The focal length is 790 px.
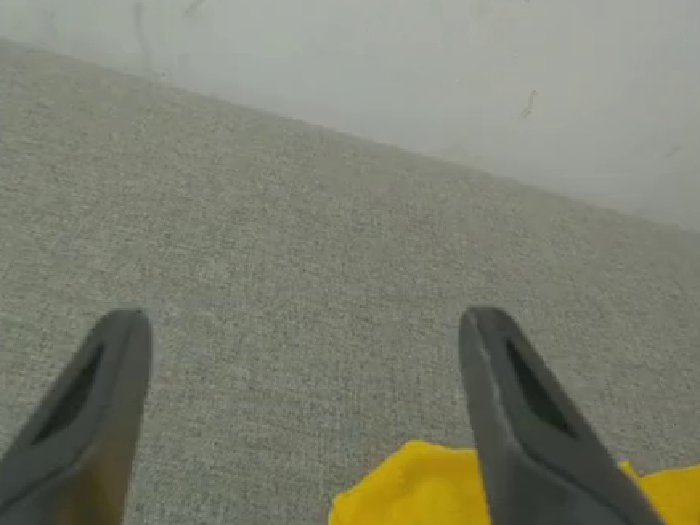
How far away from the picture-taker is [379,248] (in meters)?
0.31

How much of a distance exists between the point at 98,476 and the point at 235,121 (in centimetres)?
30.8

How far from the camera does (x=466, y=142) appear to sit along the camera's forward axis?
551 mm

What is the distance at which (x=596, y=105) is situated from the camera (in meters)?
0.53

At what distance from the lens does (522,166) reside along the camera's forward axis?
1.835 feet

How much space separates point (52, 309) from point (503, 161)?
38.8 cm

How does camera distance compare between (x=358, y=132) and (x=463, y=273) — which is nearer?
(x=463, y=273)

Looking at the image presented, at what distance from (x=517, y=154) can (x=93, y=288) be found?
37.5cm

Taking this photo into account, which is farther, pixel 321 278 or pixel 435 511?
pixel 321 278

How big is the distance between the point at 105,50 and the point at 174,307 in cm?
33.8

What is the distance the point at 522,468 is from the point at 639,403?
0.691 ft

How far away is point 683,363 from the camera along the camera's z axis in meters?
0.30

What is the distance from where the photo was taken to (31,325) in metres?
0.23

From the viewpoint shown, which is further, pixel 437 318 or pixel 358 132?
pixel 358 132

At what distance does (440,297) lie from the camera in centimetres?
29.1

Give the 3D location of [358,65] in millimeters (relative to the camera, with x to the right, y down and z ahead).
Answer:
(4, -130, 519)

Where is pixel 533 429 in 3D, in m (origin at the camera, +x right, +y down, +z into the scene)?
(0.019, 0.017, 0.084)

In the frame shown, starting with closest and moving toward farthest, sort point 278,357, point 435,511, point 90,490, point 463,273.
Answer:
point 90,490
point 435,511
point 278,357
point 463,273

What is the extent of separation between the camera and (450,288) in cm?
29.8

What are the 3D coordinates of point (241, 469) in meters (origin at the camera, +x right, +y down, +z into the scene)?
(-0.029, 0.054, 0.206)

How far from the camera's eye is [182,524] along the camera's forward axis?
0.623ft

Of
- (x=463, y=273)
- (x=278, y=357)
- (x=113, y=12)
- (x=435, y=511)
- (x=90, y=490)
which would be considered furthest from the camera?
(x=113, y=12)

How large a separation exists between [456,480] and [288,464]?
1.73 inches
